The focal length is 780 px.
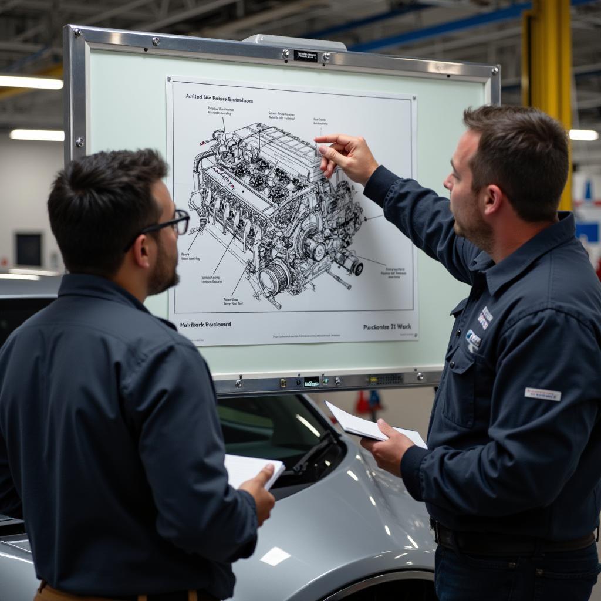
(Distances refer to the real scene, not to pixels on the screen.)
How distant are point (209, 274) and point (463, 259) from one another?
71 centimetres

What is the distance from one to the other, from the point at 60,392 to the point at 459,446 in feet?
2.89

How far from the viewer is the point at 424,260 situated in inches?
97.7

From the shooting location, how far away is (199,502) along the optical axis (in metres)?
1.30

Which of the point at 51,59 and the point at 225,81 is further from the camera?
the point at 51,59

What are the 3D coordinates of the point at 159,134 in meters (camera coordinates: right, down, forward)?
(-0.39, -0.46, 2.16)

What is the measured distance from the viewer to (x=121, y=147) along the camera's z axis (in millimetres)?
2123

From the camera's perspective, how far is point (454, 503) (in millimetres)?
1634

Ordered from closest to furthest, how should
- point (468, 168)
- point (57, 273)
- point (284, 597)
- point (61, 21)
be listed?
point (468, 168), point (284, 597), point (57, 273), point (61, 21)

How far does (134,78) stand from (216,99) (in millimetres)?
235

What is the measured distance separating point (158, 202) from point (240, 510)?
0.58 m

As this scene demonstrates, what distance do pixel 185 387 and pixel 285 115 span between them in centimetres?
121

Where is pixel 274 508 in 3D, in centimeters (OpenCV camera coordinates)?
(-8, 65, 243)

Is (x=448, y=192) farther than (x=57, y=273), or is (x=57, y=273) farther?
(x=57, y=273)

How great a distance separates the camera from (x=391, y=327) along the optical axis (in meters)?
2.44

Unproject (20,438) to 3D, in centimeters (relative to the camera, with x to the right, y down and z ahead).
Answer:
(-52, 25, 144)

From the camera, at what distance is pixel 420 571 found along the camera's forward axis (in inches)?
94.7

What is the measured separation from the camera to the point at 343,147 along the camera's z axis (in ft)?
7.70

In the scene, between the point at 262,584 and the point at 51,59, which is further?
the point at 51,59

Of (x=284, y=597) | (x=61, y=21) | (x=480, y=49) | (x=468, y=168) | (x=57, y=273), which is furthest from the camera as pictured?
(x=480, y=49)

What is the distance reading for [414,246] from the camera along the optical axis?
2.46 meters

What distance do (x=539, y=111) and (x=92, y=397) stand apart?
3.69 feet

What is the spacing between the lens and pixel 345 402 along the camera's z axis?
8859 mm
